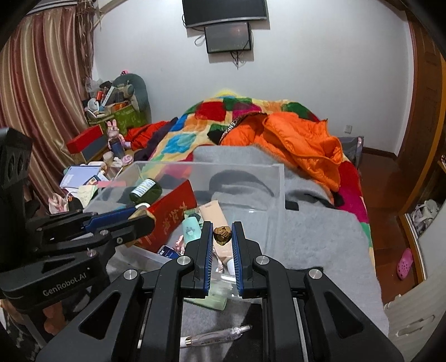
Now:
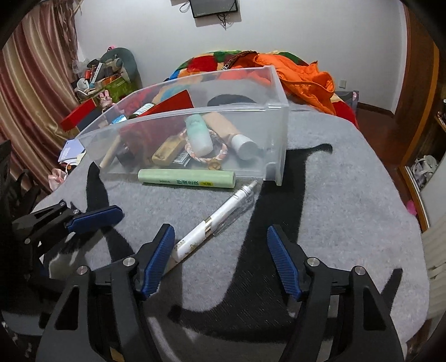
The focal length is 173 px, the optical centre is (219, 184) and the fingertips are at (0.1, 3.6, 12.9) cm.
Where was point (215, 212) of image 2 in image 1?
[206, 333]
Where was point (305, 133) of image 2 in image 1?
[301, 248]
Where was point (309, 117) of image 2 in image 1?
[310, 221]
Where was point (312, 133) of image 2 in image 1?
[308, 248]
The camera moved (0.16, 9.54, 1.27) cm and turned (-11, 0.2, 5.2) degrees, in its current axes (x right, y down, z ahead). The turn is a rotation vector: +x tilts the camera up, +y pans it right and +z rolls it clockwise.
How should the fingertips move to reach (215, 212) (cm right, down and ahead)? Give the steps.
Same point in image 1: (206, 333)
Lens distortion: too large to triangulate
Depth by eye ≈ 12.9 cm
Right of the camera = (x - centre x) × depth / focal length = (215 - 219) × 12.9 / 173 = -0.3 cm
Down from the camera = (y - centre y) × depth / focal length = (212 - 184) × 12.9 / 173 = 2.1 cm
From the fingertips = (right, down, depth) - fingertips = (-0.3, 2.1, 12.9) - (0.1, 3.6, 12.9) = (-0.4, -1.5, 0.0) cm
Between the fingers? maybe
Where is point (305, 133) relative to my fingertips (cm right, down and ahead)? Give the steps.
Same point in image 1: (301, 248)
Lens distortion: too large to triangulate
Depth by eye ≈ 18.6 cm
Right of the camera ≈ 10.6 cm
Down from the camera ≈ -6.3 cm
From the fingertips = (right, down, depth) - fingertips = (10.6, -6.3, 18.6) - (0.1, 3.6, 12.9) = (10.5, -9.9, 5.7) cm
Between the fingers? no
